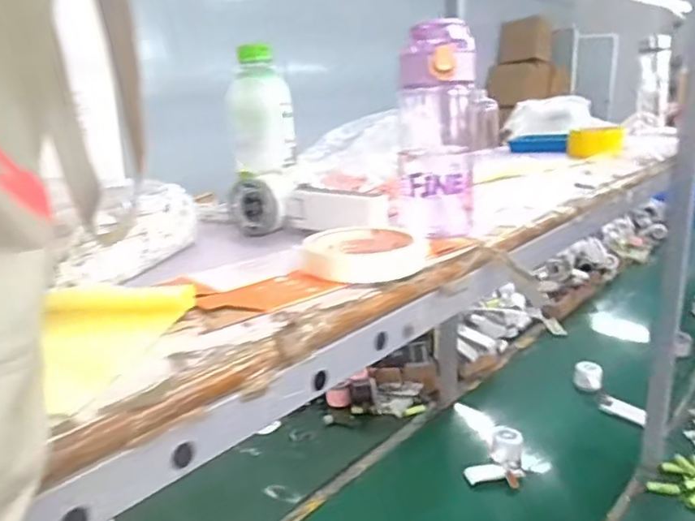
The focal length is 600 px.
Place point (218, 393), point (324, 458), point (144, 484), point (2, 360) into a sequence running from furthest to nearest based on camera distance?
point (324, 458), point (218, 393), point (144, 484), point (2, 360)

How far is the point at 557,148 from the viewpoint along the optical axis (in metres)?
1.11

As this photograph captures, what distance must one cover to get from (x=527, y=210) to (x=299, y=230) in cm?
24.6

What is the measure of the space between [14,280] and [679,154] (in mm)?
1016

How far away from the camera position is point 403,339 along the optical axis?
1.468 ft

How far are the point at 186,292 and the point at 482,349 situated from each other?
1.15 metres

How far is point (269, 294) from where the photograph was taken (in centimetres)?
42.4

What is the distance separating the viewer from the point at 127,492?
0.28 metres

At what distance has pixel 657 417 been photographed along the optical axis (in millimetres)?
1118

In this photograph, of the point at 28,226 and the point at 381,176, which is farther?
the point at 381,176

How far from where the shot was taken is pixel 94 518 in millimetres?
271

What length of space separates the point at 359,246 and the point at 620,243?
2.01 metres

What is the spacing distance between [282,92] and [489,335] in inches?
40.28

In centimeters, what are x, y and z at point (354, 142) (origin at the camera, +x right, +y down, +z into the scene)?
(0.8, -14.6, 74.2)

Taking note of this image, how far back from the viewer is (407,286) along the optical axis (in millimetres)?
444

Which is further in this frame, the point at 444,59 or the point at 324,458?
the point at 324,458

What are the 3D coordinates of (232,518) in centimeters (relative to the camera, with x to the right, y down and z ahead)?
(-20.0, 44.8, 103.8)

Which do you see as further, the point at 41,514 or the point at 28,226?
the point at 41,514

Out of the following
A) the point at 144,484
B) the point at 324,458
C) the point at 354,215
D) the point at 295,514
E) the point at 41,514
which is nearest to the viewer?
the point at 41,514

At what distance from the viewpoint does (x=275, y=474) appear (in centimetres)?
110.0

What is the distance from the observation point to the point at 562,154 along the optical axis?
3.586 feet

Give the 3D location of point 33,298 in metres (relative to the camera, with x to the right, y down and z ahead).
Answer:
(-0.122, 0.015, 0.230)

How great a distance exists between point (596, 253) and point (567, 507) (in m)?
1.25
